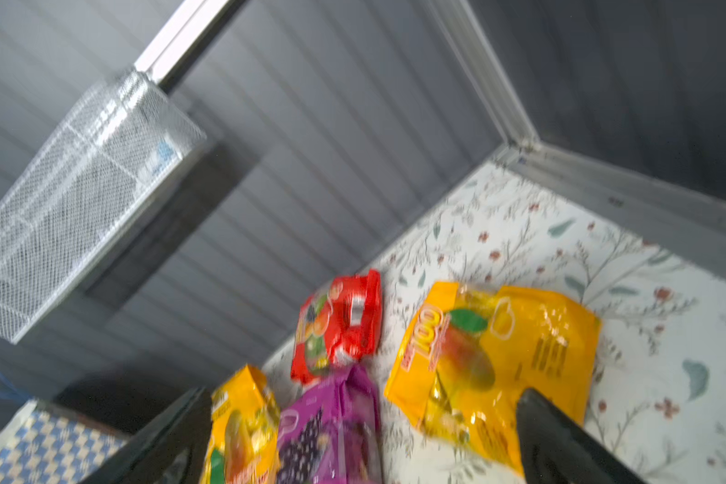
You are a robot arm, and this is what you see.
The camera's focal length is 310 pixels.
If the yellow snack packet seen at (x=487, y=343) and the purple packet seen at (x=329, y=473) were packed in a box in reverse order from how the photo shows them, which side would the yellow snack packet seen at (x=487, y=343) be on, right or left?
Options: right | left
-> left
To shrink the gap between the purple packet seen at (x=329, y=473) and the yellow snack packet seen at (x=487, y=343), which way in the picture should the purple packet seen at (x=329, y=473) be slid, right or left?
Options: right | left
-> right
